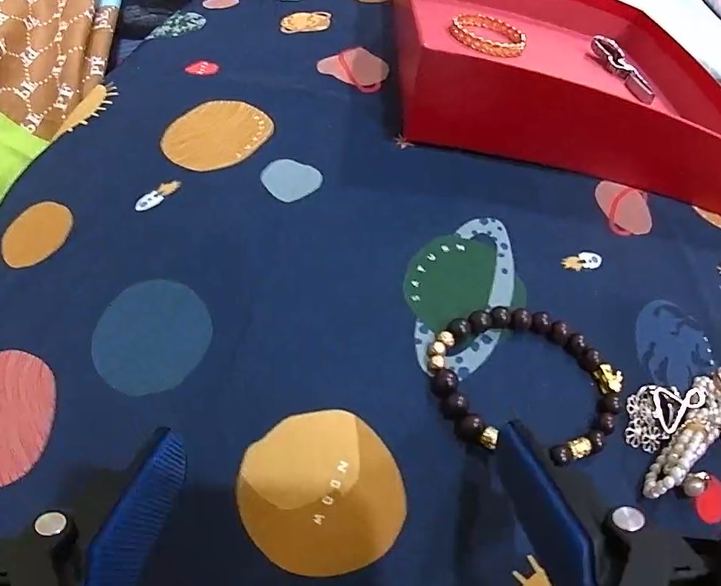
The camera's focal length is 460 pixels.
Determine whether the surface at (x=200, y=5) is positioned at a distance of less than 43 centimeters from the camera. Yep
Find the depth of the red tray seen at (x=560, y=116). Its depth is about 18 centimeters.
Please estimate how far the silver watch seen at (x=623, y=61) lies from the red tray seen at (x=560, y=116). Estimated: 21 centimeters.
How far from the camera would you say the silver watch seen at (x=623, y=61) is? Its depth is about 30 centimeters.
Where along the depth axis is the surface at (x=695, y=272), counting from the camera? 19 centimeters or so.
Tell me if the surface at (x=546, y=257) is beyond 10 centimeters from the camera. Yep
